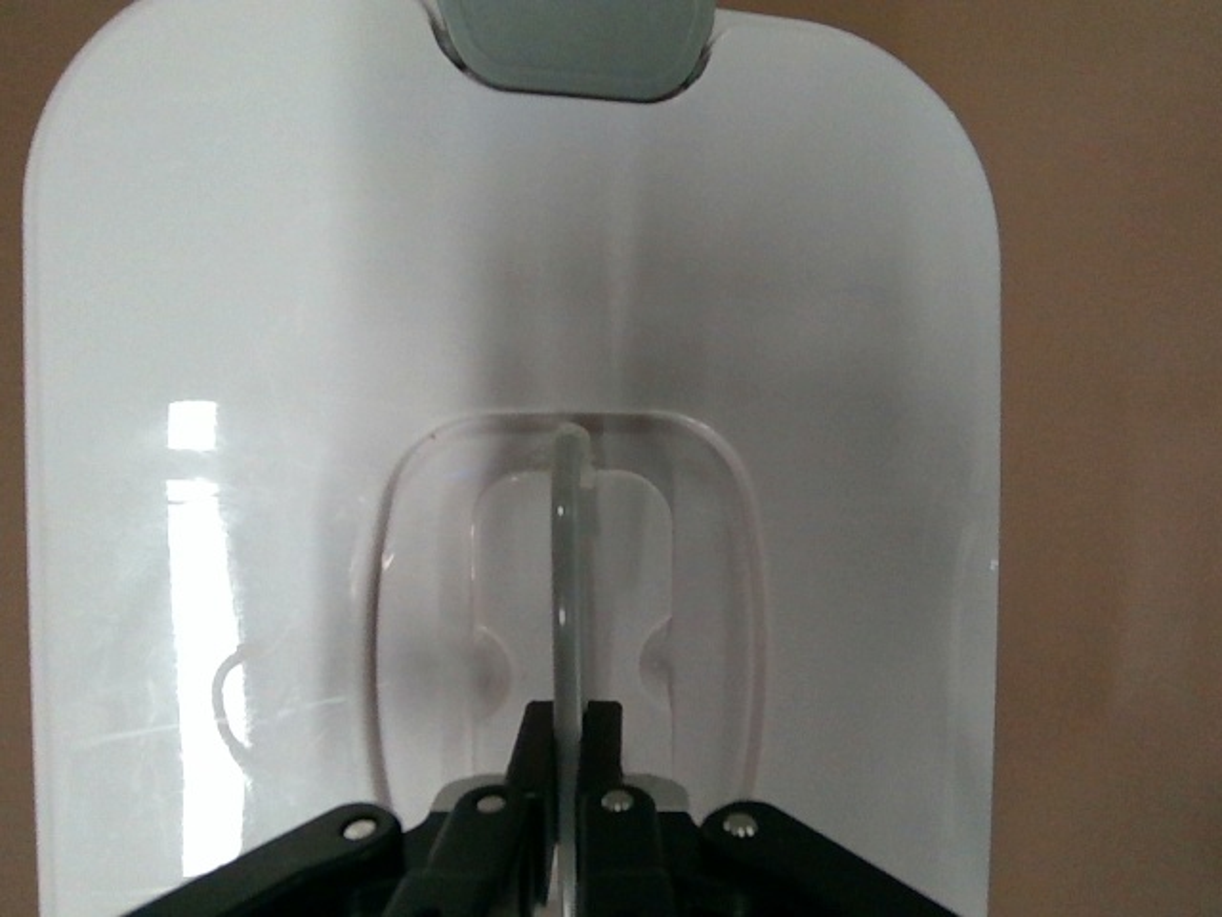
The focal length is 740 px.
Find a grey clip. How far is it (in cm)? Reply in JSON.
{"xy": [575, 39], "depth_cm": 19.6}
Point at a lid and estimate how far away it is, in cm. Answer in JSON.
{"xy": [251, 287], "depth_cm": 18.2}
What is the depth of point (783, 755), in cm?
21.0
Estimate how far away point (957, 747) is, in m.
0.221
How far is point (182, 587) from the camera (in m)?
0.179
